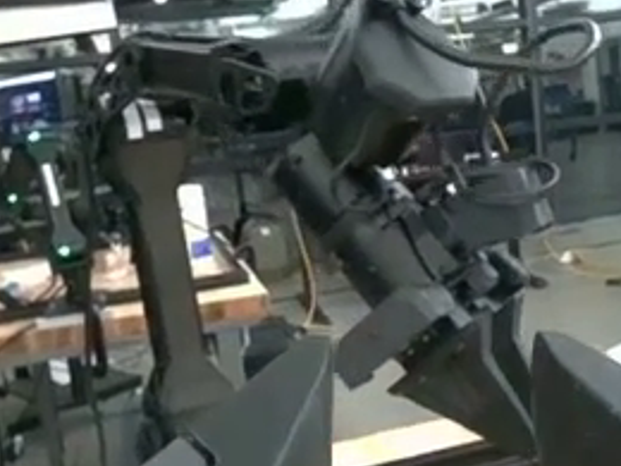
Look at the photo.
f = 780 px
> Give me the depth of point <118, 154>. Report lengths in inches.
25.8
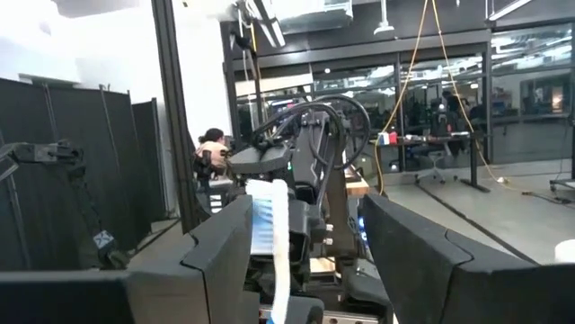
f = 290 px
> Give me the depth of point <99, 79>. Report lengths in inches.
138.3
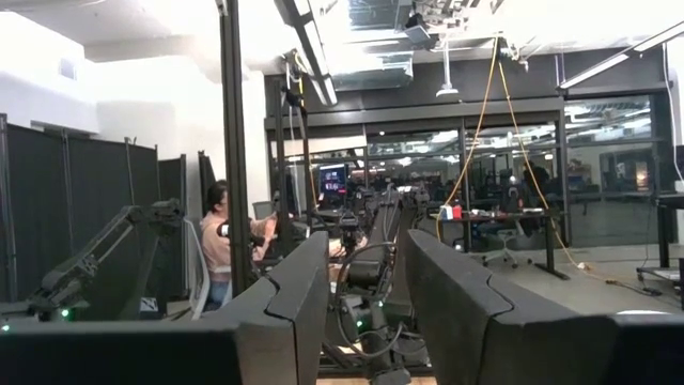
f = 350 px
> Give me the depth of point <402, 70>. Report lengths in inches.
163.0
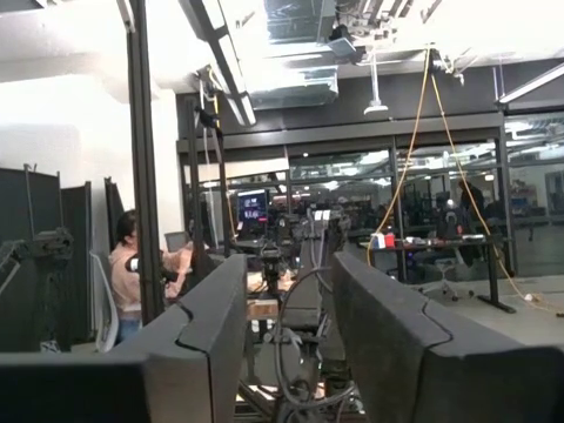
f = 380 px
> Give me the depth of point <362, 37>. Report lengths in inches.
139.0
